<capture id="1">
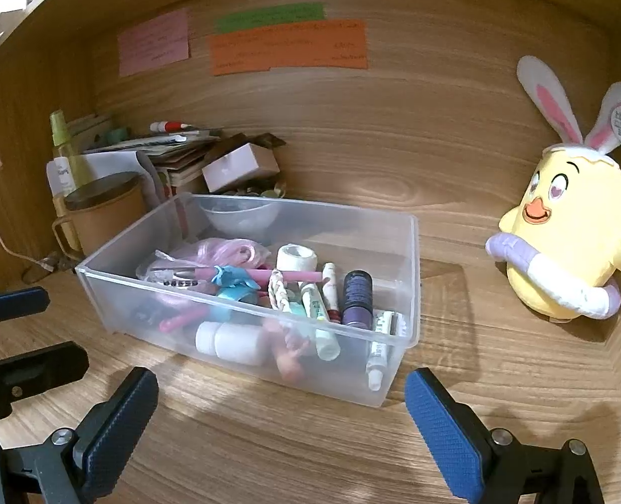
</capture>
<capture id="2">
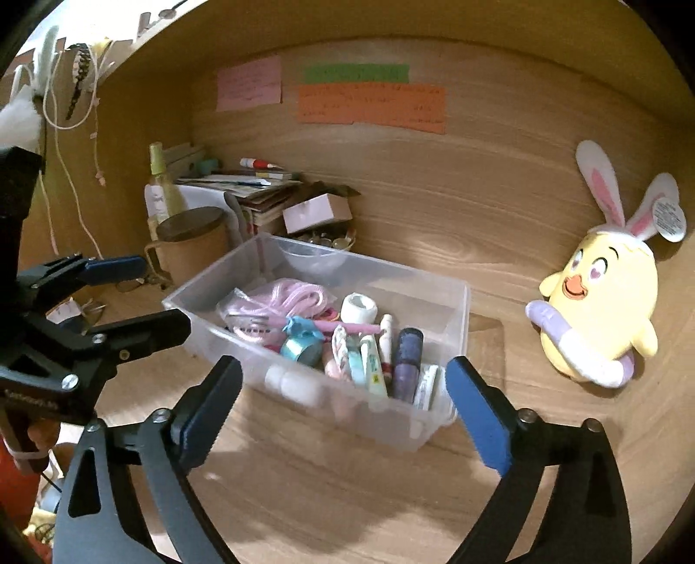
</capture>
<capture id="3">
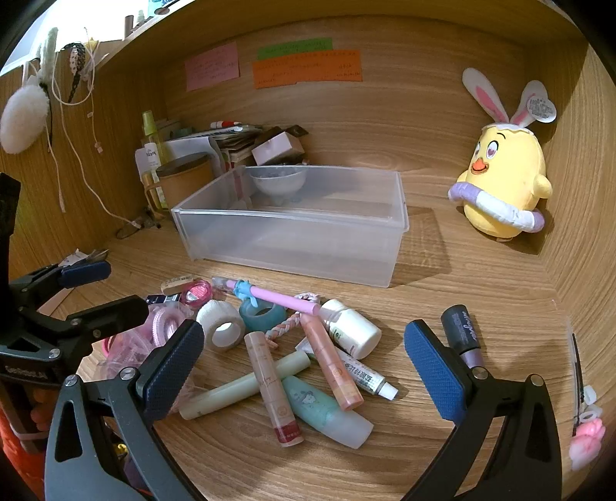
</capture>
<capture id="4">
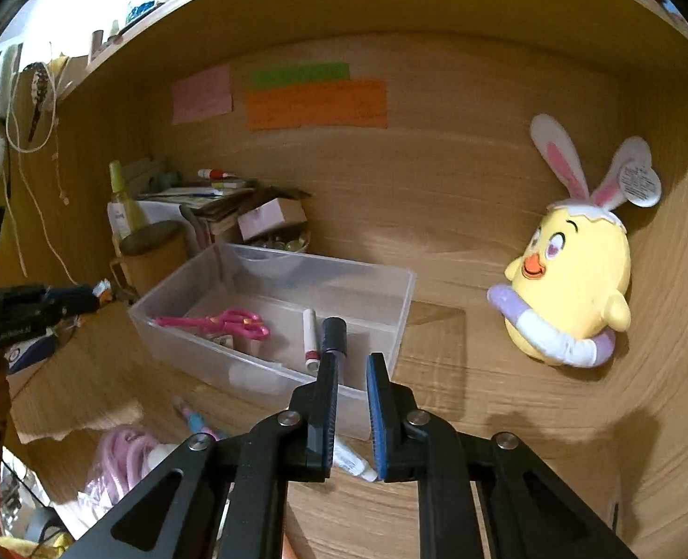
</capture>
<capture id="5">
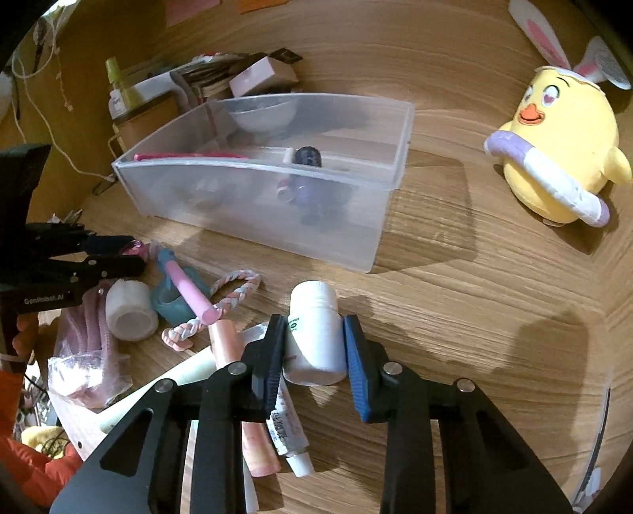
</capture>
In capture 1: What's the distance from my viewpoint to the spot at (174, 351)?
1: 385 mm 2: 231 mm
2
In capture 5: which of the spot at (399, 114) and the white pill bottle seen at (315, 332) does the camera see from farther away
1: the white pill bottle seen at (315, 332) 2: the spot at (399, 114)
2
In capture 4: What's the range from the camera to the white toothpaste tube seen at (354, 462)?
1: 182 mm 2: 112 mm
1
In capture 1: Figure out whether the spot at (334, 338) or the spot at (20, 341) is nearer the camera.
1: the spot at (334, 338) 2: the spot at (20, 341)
1
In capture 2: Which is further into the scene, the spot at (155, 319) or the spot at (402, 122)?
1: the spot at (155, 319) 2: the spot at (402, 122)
2
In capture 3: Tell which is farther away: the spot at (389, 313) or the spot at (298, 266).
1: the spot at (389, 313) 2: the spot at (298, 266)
2
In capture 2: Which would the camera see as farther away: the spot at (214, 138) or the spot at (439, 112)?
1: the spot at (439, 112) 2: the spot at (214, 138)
2
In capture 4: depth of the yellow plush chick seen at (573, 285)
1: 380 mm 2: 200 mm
2
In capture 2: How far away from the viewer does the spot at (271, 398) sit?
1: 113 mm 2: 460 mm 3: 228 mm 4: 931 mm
3
